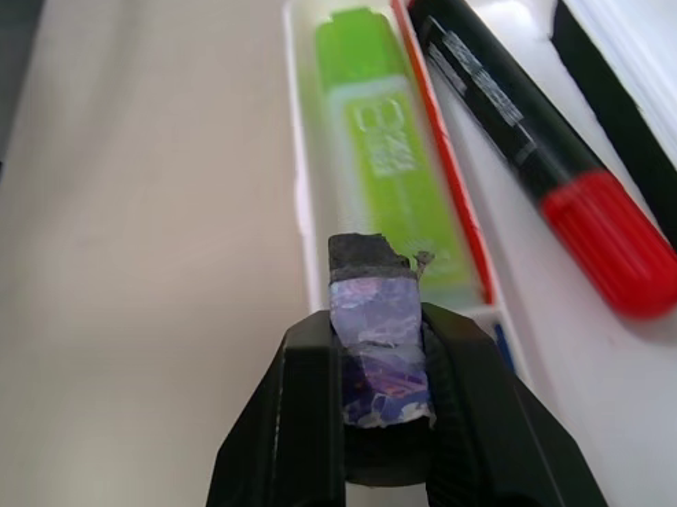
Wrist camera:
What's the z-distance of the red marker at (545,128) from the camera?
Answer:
0.146 m
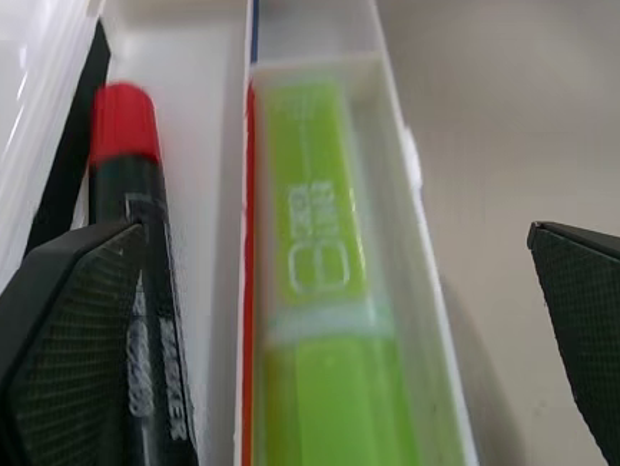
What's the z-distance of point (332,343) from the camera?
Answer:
0.106 m
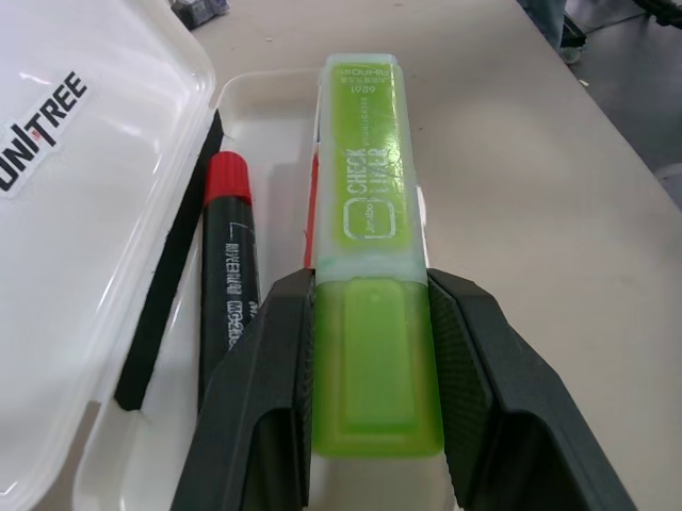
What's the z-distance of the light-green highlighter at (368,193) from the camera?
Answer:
0.104 m
